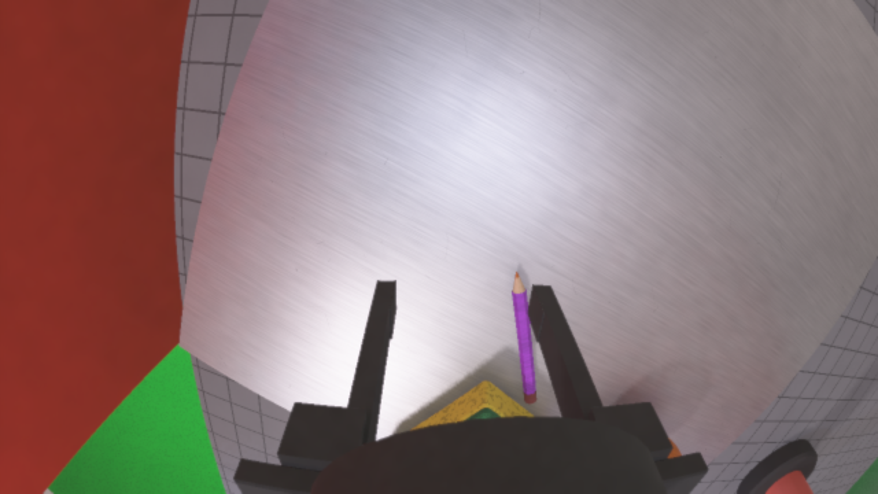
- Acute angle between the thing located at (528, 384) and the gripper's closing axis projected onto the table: 76°
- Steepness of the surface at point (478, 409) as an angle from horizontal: 88°
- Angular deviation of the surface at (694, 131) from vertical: 90°
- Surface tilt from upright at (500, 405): 1°
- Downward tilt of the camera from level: 68°
